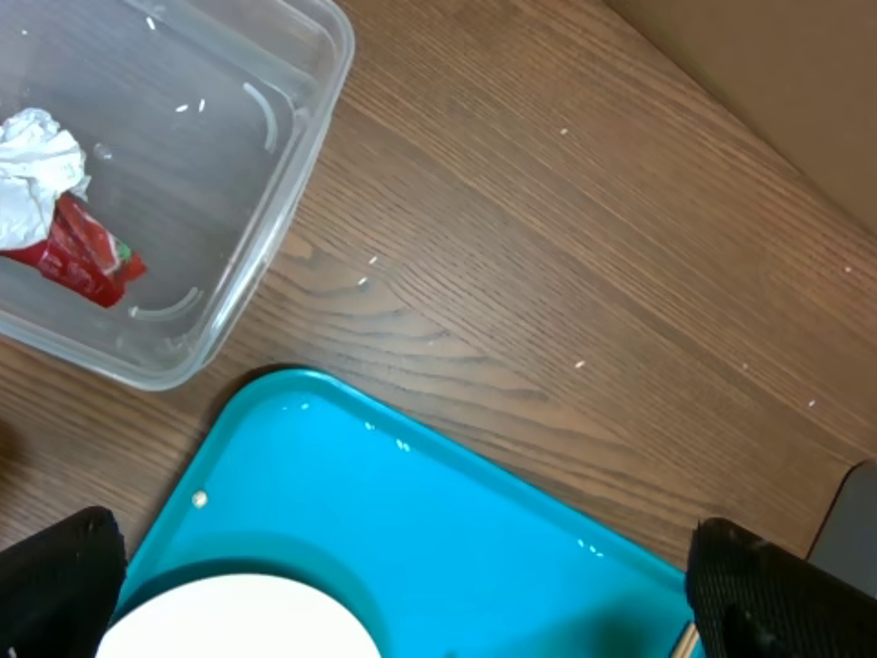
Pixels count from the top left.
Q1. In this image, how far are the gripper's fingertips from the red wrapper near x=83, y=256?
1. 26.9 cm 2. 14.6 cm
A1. 1

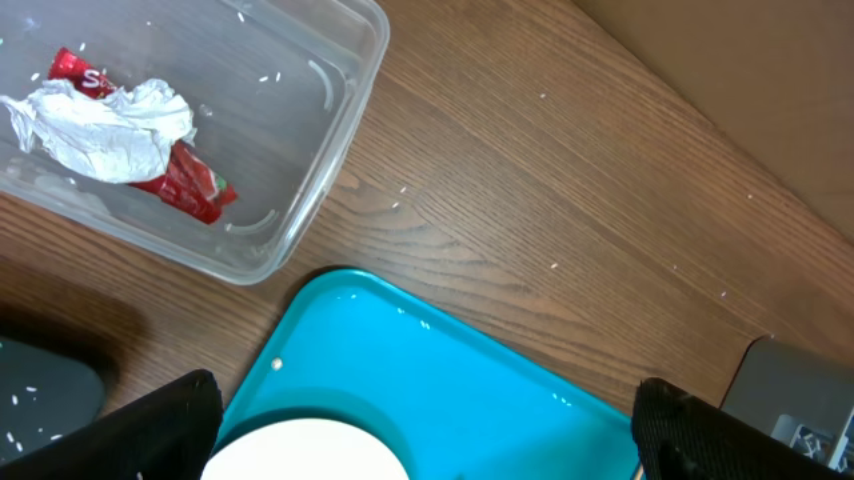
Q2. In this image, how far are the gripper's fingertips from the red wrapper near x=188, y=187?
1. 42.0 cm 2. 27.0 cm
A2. 2

